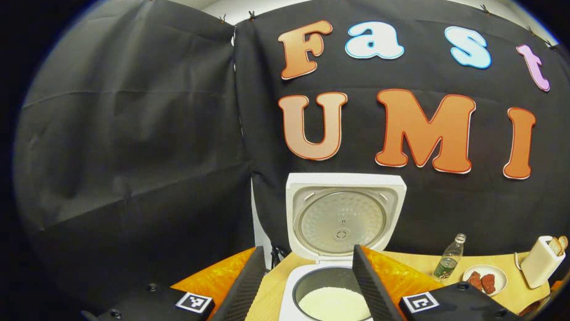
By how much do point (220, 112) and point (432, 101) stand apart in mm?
883

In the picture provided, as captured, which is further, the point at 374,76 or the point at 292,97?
the point at 292,97

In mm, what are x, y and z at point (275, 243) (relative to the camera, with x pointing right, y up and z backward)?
(-69, -580, -1131)

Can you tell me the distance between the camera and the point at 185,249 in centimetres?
67.6

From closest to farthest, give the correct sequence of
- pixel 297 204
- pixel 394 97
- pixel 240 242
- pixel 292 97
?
pixel 297 204, pixel 394 97, pixel 292 97, pixel 240 242

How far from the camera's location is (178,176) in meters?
0.69

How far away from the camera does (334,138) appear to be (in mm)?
740

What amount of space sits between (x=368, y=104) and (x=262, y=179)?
0.68 m

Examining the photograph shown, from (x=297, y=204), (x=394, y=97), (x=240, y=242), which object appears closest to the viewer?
(x=297, y=204)

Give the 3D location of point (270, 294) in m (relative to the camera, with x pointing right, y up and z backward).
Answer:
(-0.058, -0.463, -0.476)

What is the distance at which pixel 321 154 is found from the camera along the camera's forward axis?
2.618 feet

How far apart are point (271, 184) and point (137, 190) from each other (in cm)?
66.7

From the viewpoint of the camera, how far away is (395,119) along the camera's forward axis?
1.887 ft

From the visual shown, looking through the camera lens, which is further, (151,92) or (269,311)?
(151,92)

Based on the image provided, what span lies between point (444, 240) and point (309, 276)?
0.57 m

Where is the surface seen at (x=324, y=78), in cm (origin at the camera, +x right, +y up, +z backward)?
(15.0, 37.1, -71.7)

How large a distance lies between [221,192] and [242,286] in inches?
32.38

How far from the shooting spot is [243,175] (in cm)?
100.4

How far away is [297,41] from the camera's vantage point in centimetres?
76.2

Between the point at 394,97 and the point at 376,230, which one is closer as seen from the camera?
the point at 376,230

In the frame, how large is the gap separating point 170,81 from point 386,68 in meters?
0.83

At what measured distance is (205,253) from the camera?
0.77m

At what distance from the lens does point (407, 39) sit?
48.8 cm
